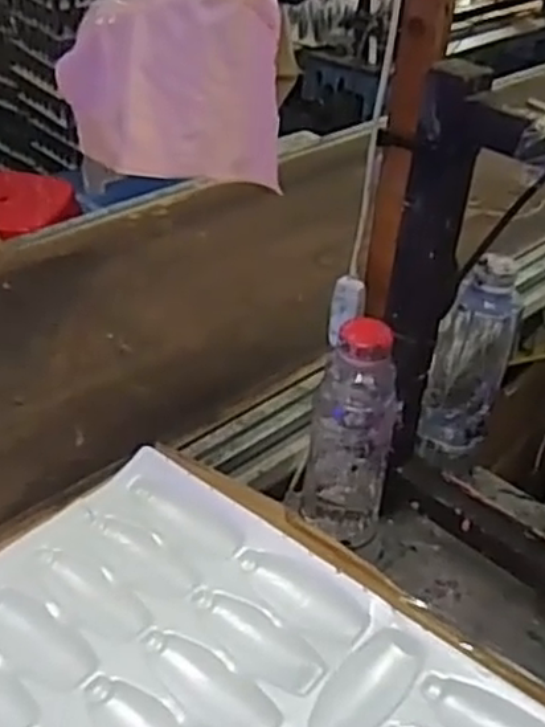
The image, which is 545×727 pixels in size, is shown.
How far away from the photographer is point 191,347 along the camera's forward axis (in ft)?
3.299

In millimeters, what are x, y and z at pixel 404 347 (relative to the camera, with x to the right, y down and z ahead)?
(99, -11, 649)

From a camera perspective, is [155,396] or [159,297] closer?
[155,396]

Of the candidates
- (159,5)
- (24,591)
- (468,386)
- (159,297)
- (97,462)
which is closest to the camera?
(159,5)

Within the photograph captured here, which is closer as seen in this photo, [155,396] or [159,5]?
[159,5]

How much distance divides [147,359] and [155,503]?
0.305m

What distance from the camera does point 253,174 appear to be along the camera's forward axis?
1.881 ft

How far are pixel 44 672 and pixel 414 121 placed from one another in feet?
1.450

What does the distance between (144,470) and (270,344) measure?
1.096 feet

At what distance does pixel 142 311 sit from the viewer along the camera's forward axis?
1.073m

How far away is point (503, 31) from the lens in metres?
2.397

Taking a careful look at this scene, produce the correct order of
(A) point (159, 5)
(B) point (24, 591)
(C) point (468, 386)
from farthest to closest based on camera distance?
(C) point (468, 386) > (B) point (24, 591) > (A) point (159, 5)

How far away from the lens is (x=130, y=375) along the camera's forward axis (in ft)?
3.160

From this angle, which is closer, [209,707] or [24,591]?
[209,707]

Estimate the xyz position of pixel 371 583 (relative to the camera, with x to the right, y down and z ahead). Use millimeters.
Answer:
(75, 168, 654)

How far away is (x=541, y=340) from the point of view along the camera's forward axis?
1491 mm

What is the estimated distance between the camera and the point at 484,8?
8.317 ft

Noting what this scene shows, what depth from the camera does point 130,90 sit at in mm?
554

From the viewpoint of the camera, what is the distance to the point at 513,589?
696 mm

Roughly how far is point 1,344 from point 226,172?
532mm

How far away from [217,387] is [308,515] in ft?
0.849

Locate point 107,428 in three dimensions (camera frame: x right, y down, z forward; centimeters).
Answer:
(-17.0, 6.8, 88.8)

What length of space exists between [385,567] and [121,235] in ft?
2.393
